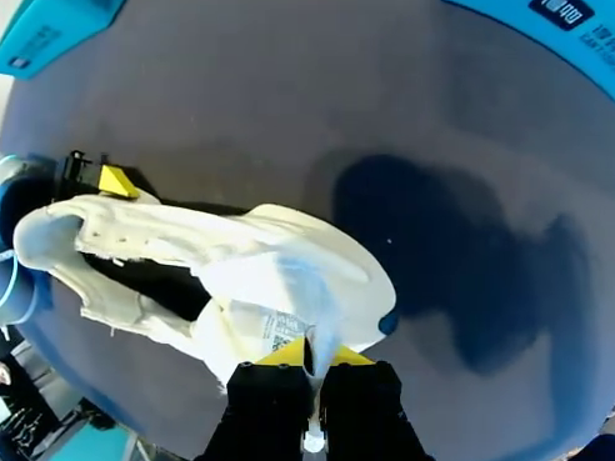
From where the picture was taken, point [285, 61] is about 18.4 centimeters away.
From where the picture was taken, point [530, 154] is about 16.3 centimeters away.
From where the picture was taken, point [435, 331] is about 19.3 centimeters away.
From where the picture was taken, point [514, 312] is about 18.0 centimeters away.
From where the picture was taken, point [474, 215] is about 17.8 centimeters away.
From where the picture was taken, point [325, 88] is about 18.3 centimeters away.
